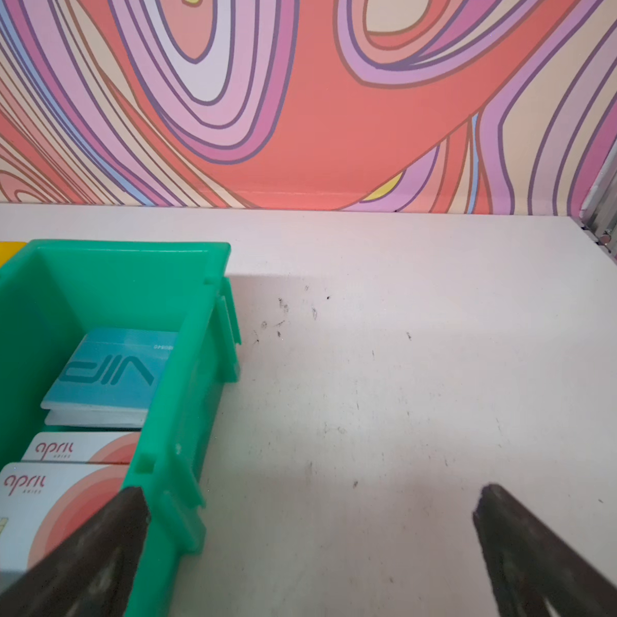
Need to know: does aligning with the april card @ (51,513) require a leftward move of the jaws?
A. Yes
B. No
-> A.
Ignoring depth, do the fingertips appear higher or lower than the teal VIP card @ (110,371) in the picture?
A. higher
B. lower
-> B.
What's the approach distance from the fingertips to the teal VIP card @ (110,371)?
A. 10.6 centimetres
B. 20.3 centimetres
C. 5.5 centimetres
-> A.
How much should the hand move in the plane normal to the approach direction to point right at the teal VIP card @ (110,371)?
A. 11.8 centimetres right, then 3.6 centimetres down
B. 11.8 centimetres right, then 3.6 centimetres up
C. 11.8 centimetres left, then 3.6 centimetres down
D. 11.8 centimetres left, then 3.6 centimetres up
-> C.
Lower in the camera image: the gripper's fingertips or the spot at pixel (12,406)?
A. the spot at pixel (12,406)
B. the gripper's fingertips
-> B.
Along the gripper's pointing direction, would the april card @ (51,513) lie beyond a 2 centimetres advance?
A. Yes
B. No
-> A.
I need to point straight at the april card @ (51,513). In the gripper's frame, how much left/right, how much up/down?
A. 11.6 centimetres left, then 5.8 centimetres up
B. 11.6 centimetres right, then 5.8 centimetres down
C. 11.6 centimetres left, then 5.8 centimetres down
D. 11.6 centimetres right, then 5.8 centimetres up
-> C.
